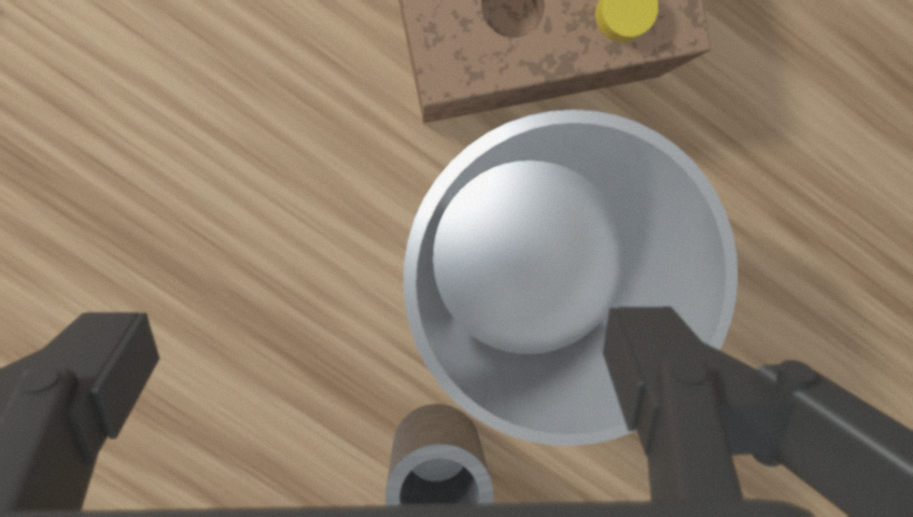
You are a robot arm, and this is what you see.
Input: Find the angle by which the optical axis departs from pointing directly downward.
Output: around 6 degrees
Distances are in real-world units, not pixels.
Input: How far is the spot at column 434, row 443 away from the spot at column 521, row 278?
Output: around 65 mm
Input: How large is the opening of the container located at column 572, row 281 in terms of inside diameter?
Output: around 77 mm
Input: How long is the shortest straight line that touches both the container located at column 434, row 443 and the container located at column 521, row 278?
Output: around 19 mm
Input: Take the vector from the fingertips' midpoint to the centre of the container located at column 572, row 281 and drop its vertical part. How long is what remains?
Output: around 44 mm
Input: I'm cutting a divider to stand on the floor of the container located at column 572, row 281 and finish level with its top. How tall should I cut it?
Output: around 64 mm
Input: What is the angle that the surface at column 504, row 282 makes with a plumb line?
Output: around 90 degrees
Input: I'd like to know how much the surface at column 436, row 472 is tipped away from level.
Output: around 0 degrees
